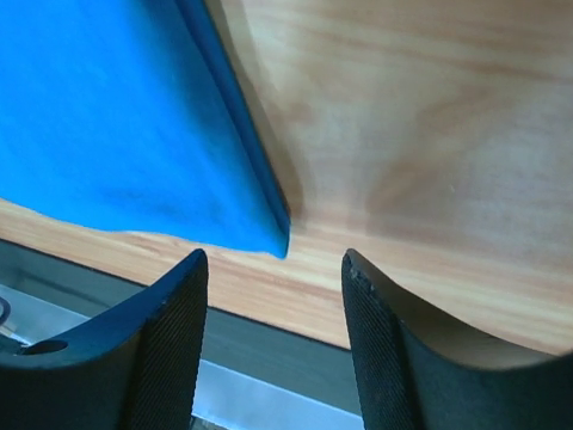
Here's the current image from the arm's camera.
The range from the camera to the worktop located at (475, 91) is 9.6 cm.
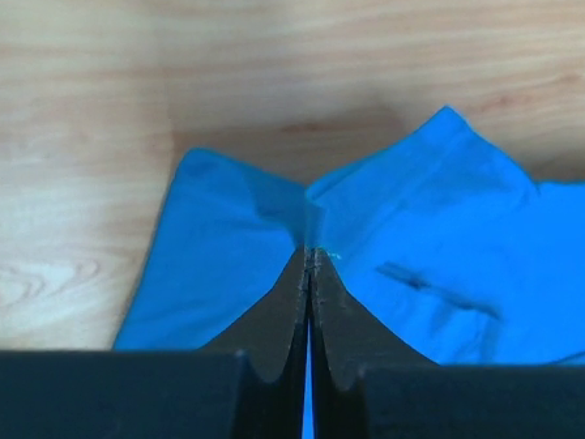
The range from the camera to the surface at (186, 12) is 27.4 cm.
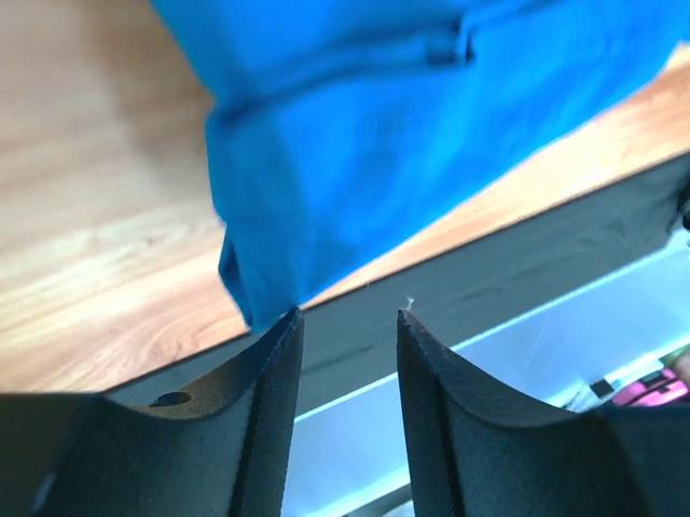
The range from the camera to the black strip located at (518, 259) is 27.1 cm.
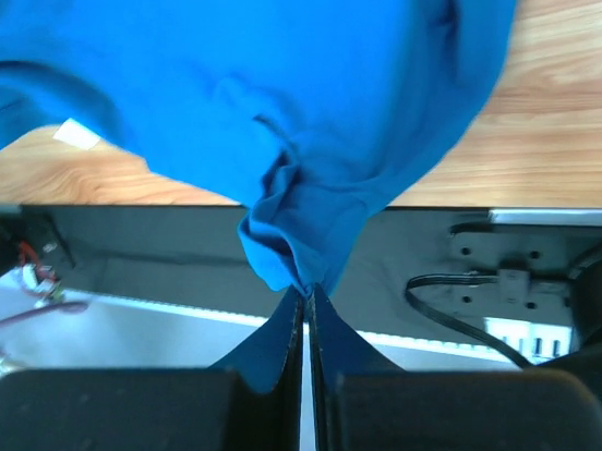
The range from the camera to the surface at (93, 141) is 37.5 cm.
